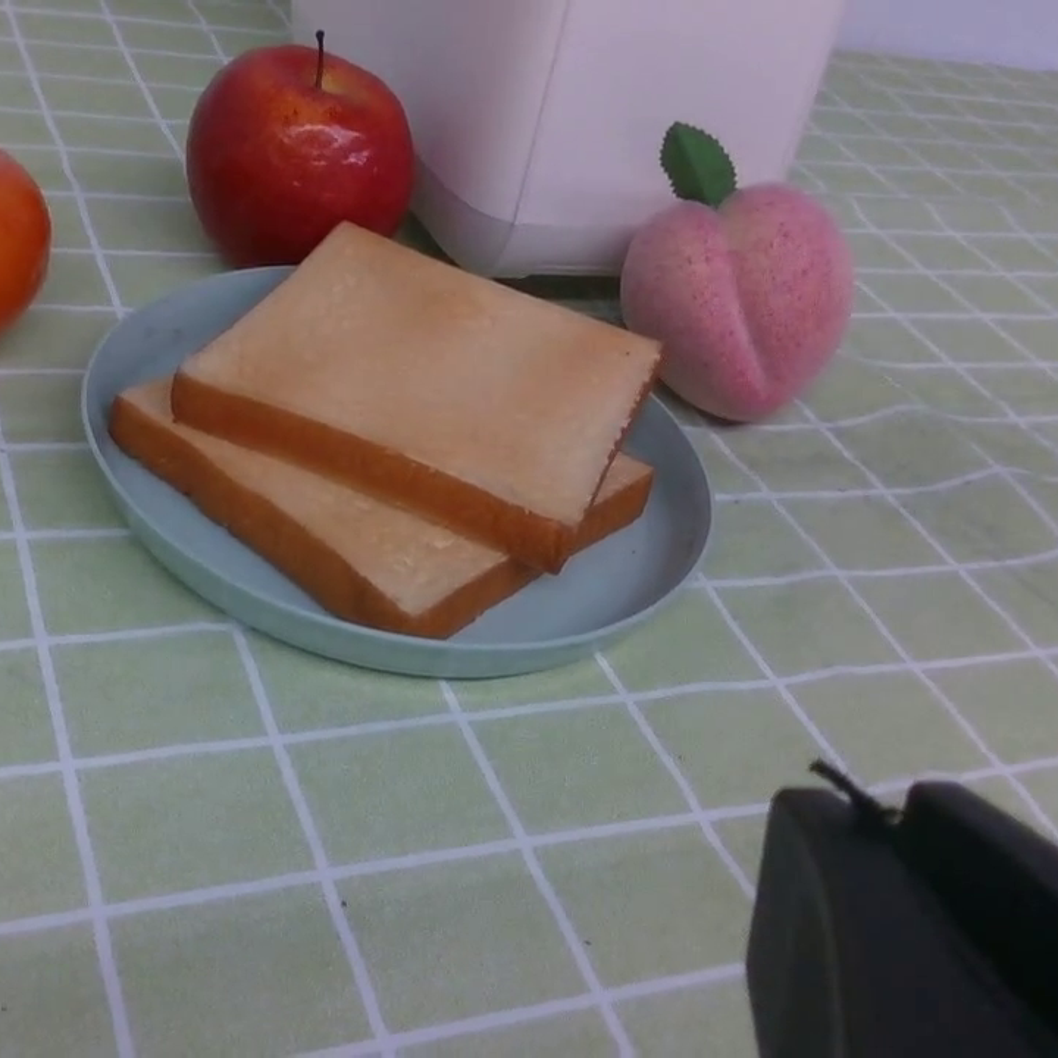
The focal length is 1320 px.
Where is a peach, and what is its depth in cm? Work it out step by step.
Location: (739, 262)
Edge pixels: (673, 391), (800, 190)
Apparent size = sqrt((800 - 673)^2 + (391 - 190)^2) = 238 px
Physical size: about 7.6 cm
Distance from the camera = focal length * physical size / apparent size = 1320 * 7.6 / 238 = 42.2 cm
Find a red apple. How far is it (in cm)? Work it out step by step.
Location: (301, 156)
Edge pixels: (187, 179), (407, 121)
Apparent size = sqrt((407 - 187)^2 + (179 - 121)^2) = 228 px
Physical size: about 7.7 cm
Distance from the camera = focal length * physical size / apparent size = 1320 * 7.7 / 228 = 44.6 cm
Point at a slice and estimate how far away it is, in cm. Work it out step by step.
Location: (445, 391)
Edge pixels: (249, 312), (611, 461)
Apparent size = sqrt((611 - 249)^2 + (461 - 312)^2) = 391 px
Physical size: about 11.0 cm
Distance from the camera = focal length * physical size / apparent size = 1320 * 11.0 / 391 = 37.1 cm
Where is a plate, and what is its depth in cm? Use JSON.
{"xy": [576, 612], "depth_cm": 35.9}
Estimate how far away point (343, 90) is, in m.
0.438
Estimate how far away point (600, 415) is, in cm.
37.5
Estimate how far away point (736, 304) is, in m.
0.426
